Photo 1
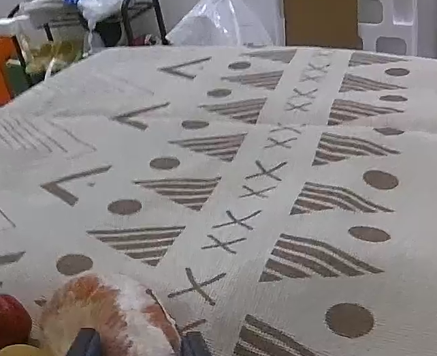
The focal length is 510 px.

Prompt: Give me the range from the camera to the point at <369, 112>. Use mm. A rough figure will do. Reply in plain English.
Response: That's 307mm.

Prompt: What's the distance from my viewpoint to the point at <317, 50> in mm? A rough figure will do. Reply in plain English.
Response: Looks like 407mm.

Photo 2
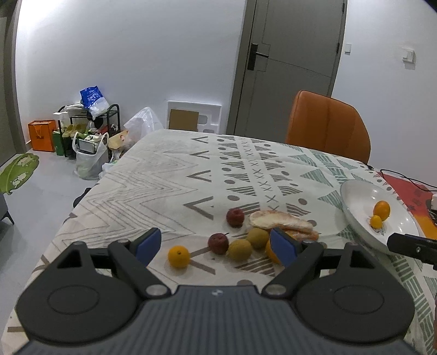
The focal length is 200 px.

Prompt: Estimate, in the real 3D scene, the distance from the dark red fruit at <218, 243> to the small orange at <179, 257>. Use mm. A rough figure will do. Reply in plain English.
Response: Looks like 48mm.

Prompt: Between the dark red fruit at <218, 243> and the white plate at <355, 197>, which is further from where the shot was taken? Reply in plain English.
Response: It would be the white plate.

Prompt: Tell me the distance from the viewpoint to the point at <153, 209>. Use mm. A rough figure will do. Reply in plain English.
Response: Maybe 271mm.

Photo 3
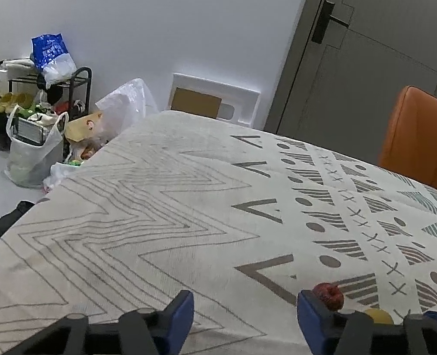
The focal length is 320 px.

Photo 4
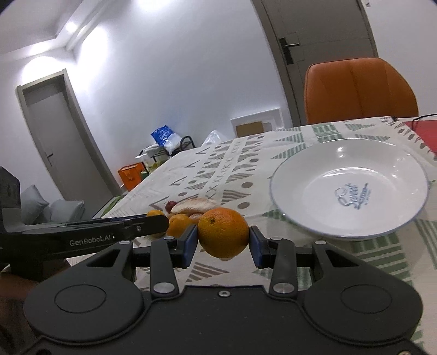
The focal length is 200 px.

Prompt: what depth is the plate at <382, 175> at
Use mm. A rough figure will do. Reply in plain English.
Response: 218mm.

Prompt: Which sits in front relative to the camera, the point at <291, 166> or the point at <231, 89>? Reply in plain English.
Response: That's the point at <291, 166>.

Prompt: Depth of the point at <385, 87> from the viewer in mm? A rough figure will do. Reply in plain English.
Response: 519mm.

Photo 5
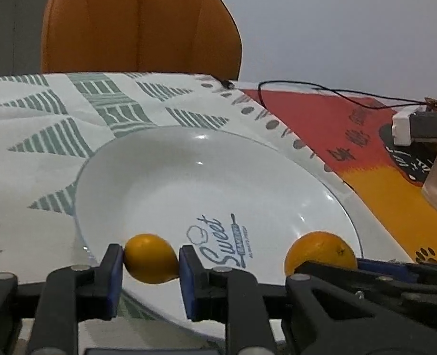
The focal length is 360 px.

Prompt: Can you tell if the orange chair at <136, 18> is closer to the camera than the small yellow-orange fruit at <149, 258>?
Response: nope

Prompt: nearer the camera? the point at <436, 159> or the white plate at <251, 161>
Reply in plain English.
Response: The white plate at <251, 161> is nearer.

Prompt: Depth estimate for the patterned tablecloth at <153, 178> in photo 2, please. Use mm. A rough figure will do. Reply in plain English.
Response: Depth: 335mm.

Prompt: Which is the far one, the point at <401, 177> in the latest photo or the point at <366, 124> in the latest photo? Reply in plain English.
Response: The point at <366, 124> in the latest photo.

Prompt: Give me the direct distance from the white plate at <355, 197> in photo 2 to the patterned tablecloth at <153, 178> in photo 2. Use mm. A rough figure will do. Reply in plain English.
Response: Just about 390mm.

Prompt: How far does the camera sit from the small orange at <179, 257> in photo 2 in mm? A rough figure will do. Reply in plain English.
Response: It's 198mm away.

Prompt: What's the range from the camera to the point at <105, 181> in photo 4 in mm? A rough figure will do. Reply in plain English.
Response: Approximately 2569mm.

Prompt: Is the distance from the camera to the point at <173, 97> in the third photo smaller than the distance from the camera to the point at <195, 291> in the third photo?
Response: nope

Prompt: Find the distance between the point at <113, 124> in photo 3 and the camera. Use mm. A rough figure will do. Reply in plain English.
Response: The camera is 1504mm from the point at <113, 124> in photo 3.

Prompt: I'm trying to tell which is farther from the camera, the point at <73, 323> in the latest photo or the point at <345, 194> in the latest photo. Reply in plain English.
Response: The point at <345, 194> in the latest photo.

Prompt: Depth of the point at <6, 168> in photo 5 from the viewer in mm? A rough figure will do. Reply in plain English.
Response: Looks like 248mm.

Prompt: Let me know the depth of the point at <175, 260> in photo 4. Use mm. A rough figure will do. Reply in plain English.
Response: Roughly 92mm from the viewpoint.

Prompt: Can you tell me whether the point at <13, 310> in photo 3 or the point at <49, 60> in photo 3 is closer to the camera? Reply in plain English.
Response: Going with the point at <13, 310> in photo 3.

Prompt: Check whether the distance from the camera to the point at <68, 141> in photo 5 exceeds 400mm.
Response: nope

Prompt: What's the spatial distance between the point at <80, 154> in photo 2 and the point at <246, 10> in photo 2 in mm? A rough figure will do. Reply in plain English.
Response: It's about 1769mm.

